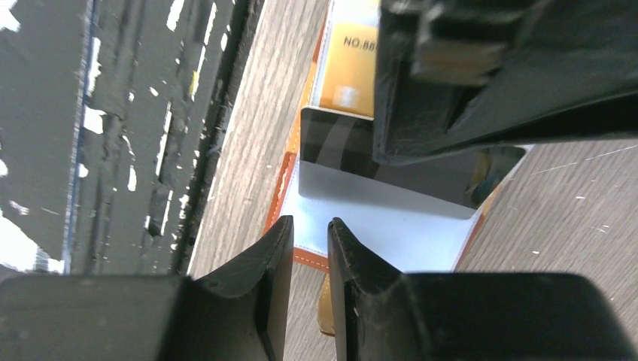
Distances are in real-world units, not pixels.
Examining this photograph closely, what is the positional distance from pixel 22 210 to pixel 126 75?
10.1 centimetres

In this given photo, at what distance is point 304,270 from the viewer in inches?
7.23

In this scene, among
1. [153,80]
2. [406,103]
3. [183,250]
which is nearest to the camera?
[406,103]

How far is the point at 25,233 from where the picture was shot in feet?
0.602

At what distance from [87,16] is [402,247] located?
182 millimetres

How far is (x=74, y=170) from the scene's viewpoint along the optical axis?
17.0 centimetres

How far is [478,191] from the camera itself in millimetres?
146

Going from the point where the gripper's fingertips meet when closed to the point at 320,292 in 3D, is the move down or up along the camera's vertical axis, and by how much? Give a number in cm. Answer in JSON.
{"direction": "down", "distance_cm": 4.3}

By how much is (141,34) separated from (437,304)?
0.547 ft

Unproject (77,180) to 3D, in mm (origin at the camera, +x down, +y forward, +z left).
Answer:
(-2, 172, 127)

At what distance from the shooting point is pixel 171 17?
14.3 cm

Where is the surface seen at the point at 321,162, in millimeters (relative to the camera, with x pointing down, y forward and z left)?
(-10, 148, -3)

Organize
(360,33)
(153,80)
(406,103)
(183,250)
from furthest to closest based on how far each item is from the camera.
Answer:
1. (183,250)
2. (153,80)
3. (360,33)
4. (406,103)

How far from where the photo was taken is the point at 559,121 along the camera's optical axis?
0.084 m

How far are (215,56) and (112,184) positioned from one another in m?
0.090

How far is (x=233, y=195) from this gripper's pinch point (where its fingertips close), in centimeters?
4.7

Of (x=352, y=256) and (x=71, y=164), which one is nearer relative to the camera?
(x=352, y=256)

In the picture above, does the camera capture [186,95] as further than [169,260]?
No

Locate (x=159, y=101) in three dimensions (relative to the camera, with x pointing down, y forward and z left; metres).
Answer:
(-0.040, 0.156, 0.075)

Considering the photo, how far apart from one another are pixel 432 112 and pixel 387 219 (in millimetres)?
80

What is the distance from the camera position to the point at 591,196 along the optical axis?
6.23 inches

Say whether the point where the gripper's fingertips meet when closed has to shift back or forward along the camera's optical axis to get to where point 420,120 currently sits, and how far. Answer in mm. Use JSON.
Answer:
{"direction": "back", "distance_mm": 53}

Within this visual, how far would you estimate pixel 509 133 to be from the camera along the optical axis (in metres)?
0.093

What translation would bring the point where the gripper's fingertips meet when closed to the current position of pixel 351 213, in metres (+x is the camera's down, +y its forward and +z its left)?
(-0.004, 0.014, -0.021)

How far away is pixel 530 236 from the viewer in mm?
167

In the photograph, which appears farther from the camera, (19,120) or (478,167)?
(19,120)

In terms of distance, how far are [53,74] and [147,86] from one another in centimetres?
4.4
